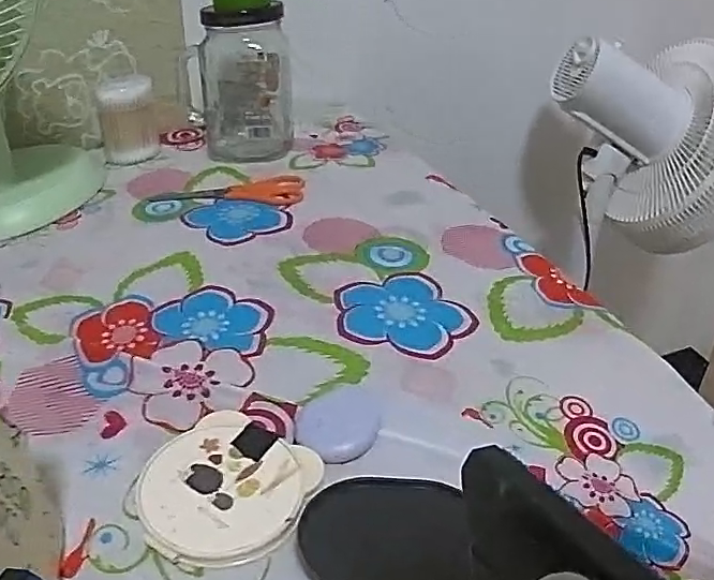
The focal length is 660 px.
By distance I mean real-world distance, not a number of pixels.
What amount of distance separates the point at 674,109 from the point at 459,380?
1.802ft

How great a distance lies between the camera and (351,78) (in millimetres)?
739

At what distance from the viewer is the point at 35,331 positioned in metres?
0.37

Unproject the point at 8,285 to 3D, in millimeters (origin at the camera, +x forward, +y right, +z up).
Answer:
(422, -246, 10)

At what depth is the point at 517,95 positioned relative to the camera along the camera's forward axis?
841mm

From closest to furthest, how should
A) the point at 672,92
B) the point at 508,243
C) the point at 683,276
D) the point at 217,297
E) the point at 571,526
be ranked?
the point at 571,526 < the point at 217,297 < the point at 508,243 < the point at 672,92 < the point at 683,276

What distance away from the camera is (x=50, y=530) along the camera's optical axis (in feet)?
0.75

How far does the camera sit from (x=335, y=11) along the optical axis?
69.0cm

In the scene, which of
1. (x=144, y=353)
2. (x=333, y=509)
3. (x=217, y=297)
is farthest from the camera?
(x=217, y=297)

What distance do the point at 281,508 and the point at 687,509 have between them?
0.607 ft

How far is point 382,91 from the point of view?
764 millimetres

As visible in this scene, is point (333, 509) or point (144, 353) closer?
point (333, 509)

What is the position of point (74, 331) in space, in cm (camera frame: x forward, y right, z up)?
(37.4, -17.1, -2.2)

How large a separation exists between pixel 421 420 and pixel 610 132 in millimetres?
550

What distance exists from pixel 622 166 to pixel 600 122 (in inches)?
2.65

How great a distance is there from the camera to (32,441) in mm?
296

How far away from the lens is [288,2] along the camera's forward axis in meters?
0.66

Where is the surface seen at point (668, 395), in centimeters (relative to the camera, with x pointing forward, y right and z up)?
(33.1, 17.2, -5.2)

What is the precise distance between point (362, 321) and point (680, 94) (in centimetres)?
56.6

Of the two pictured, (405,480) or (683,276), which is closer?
(405,480)

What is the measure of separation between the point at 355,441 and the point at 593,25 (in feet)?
2.52

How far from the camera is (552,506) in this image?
0.284 ft

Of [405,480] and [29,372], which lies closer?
[405,480]
